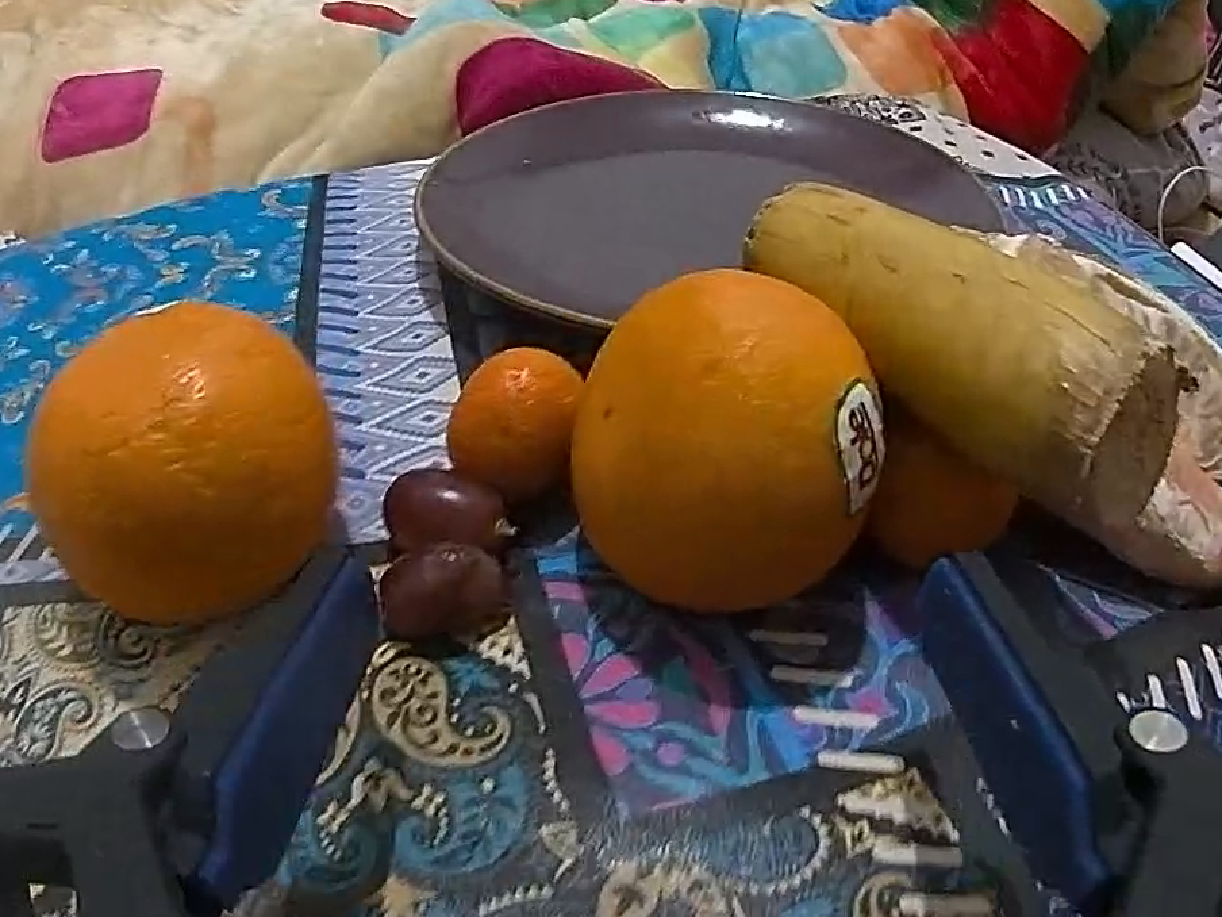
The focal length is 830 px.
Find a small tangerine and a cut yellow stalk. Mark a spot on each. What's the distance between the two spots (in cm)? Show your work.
Small tangerine: pixel (515, 422), depth ≈ 16.3 cm
Cut yellow stalk: pixel (975, 361), depth ≈ 12.6 cm
Offset across the image ≈ 8.0 cm
Depth offset = 16.3 - 12.6 = 3.7 cm
Total distance = √(offset across the image² + depth offset²) = √(8.0² + 3.7²) = 8.8 cm
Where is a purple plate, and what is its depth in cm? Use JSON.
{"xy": [623, 226], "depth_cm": 27.9}
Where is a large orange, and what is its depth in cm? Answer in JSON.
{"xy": [184, 463], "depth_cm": 12.1}
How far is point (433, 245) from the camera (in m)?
0.229
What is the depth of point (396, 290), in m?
0.248
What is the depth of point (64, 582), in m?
0.146
